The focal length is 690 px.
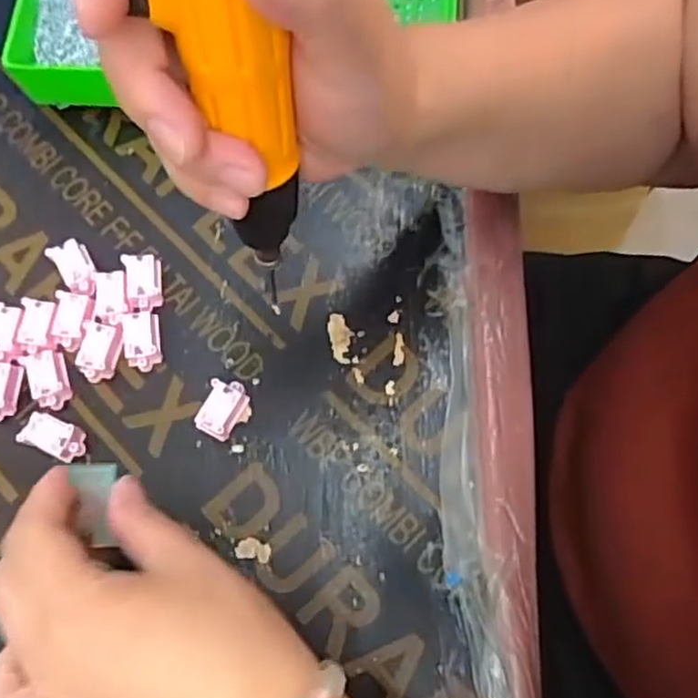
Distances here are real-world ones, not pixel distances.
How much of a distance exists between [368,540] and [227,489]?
0.249ft

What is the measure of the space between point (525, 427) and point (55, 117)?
0.324 meters

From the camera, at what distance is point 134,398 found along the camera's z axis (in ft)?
1.201

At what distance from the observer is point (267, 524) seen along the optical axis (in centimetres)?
33.9

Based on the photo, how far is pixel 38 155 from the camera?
1.385 ft

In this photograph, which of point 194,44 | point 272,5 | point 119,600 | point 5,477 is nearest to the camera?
point 272,5

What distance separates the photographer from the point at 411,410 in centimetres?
35.4

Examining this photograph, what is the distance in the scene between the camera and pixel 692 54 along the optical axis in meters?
0.351

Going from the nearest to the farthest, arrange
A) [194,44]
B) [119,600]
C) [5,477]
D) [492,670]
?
[194,44] → [119,600] → [492,670] → [5,477]

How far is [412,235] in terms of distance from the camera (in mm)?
383

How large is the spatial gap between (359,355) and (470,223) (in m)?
0.093

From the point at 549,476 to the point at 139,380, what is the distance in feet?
0.870

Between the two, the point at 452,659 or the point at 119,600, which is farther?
the point at 452,659

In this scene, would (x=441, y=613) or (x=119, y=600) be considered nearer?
(x=119, y=600)

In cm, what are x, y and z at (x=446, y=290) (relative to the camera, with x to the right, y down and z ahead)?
(5.3, -3.1, 37.5)

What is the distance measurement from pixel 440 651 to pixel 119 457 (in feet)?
0.610

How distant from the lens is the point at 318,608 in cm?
32.3

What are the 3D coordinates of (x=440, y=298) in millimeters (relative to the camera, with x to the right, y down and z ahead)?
(50, -26, 375)

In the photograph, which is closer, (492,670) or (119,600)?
(119,600)

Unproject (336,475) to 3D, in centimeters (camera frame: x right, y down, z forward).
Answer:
(-0.6, 6.4, 34.5)

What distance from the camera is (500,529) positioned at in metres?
0.324

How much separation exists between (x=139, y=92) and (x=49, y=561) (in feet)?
0.507

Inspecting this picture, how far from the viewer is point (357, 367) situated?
1.194ft
